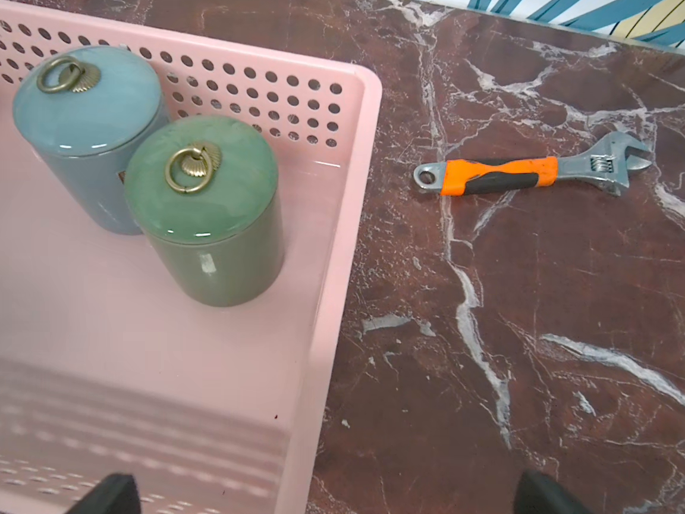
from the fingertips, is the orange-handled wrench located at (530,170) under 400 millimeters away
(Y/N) Y
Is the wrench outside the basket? Yes, the wrench is lying on the marbled surface outside the basket.
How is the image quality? Well lit, slightly soft
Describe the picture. A pink plastic basket holding a blue and a green lidded canister sits on a dark reddish-brown marbled surface, with an orange-and-black handled adjustable wrench lying beside it.
